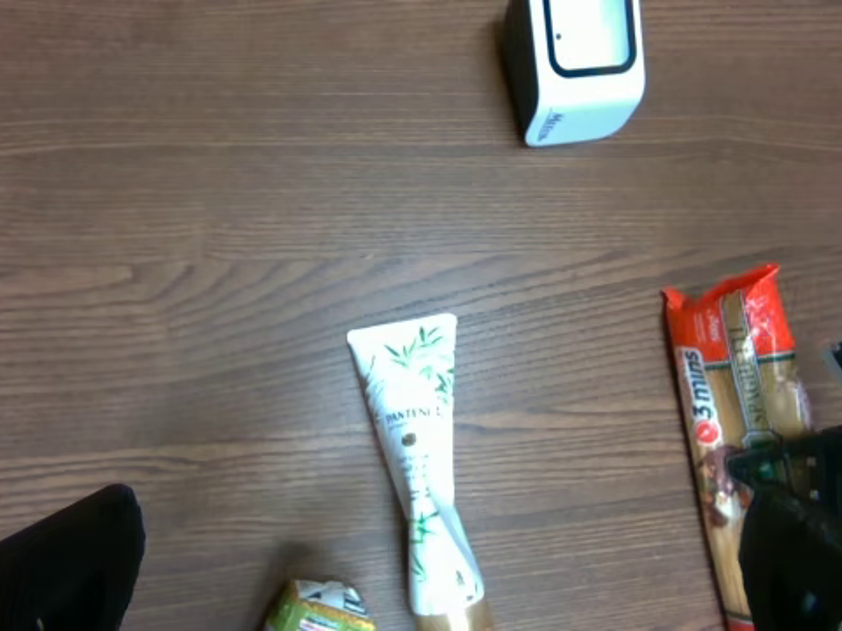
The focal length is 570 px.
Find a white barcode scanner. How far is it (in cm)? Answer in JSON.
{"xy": [572, 44], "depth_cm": 41.2}
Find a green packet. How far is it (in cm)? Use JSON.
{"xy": [318, 605], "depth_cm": 33.4}
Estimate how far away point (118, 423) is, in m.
0.37
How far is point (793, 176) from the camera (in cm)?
51.9
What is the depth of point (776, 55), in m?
0.54
